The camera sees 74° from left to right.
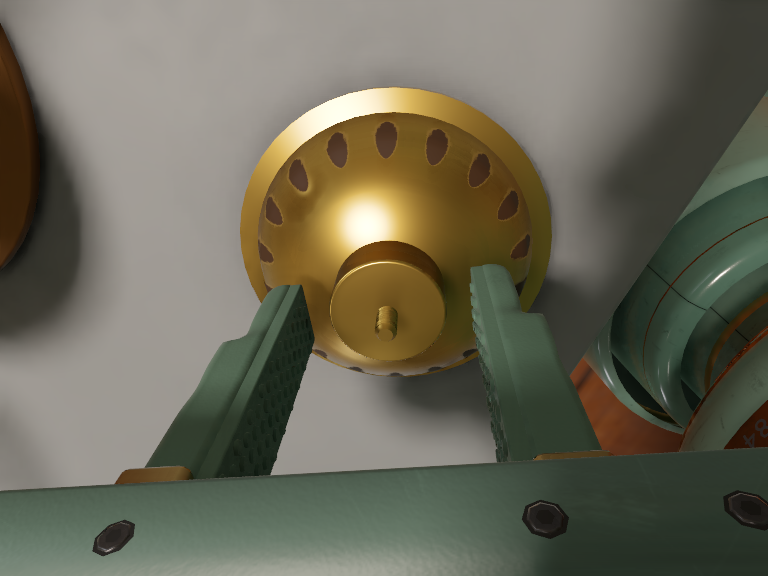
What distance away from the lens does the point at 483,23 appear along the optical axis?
16.1cm

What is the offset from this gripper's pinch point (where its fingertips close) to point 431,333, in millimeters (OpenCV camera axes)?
(12, 8, -4)

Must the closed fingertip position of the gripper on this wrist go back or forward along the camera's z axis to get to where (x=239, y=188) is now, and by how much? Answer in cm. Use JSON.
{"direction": "forward", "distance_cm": 3.7}

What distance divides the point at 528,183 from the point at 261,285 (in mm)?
103

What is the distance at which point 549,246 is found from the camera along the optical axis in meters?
0.181

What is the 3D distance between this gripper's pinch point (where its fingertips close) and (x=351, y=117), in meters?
0.061

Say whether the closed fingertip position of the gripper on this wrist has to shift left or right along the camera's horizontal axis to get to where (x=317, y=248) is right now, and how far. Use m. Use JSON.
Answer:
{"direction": "left", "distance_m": 0.022}

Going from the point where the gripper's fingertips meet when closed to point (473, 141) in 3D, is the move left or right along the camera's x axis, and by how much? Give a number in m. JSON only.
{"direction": "right", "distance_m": 0.027}

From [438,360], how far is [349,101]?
9.1cm

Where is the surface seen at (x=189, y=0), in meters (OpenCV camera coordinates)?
(-0.062, -0.091, 0.162)

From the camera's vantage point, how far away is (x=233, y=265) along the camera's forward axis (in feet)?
0.673

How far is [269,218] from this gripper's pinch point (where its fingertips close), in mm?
49

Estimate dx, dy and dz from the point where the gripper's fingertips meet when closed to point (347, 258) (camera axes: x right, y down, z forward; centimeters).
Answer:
(-1.2, -1.4, 0.1)

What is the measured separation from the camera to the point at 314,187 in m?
0.155

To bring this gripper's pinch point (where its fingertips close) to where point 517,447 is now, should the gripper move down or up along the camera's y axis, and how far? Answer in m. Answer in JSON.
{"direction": "down", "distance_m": 0.021}

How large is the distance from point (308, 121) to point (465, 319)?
3.21 inches

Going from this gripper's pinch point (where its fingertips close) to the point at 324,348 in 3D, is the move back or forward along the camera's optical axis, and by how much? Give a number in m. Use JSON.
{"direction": "forward", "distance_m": 0.028}

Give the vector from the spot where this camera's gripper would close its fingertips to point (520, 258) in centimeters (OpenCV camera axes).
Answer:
(4.3, -1.4, 1.3)

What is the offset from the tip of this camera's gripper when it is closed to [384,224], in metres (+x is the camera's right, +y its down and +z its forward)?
(-0.001, -0.024, -0.002)

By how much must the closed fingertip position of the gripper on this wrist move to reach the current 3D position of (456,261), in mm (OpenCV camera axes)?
(20, -13, 2)
